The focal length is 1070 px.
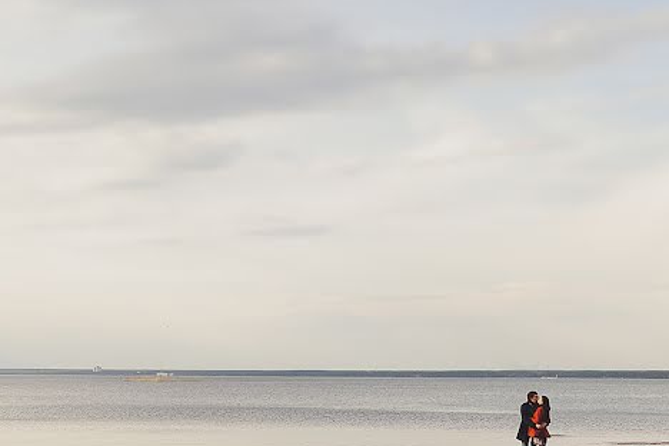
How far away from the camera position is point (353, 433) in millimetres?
62062

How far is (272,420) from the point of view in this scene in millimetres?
78568

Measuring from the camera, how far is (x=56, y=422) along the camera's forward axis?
7601cm

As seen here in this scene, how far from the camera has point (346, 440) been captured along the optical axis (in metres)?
55.2

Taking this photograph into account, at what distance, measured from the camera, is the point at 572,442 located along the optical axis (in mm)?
54256
